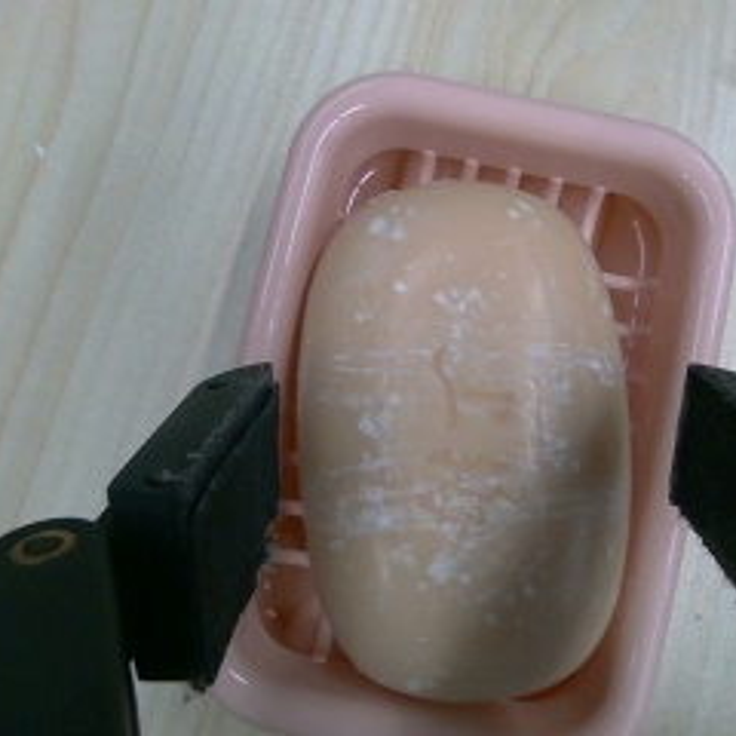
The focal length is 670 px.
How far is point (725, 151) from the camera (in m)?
0.155
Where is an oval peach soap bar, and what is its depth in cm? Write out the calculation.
Location: (461, 397)
Endpoints: (451, 182), (475, 699)
Size in pixels = sqrt((475 - 451)^2 + (699 - 182)^2) = 518 px
True size ≈ 8.9 cm
Distance = focal length * true size / size in pixels = 670 * 8.9 / 518 = 11.5 cm
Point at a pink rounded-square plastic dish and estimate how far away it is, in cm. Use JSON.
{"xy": [403, 130], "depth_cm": 12.9}
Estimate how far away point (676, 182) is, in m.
0.122
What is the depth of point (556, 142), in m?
0.125
